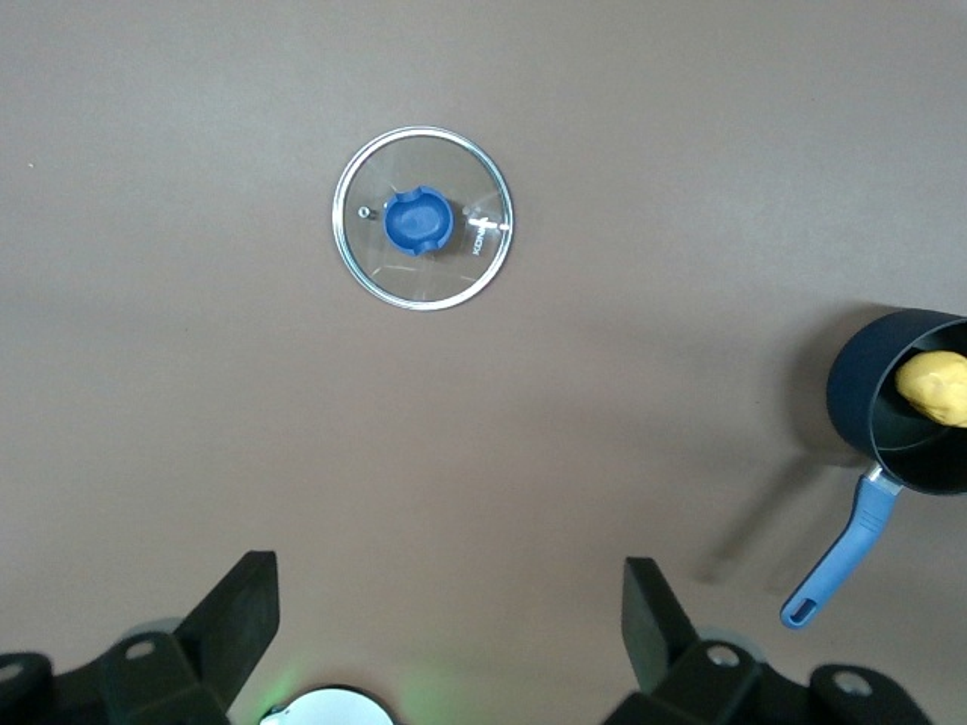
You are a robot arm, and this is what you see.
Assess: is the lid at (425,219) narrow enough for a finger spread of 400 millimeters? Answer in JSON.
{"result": true}
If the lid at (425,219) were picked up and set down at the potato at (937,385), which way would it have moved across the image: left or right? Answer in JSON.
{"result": "right"}
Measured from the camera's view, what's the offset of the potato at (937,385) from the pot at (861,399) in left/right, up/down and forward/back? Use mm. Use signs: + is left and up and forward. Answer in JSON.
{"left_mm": -64, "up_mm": 13, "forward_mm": -9}
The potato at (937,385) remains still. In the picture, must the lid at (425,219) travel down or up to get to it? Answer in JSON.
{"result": "down"}
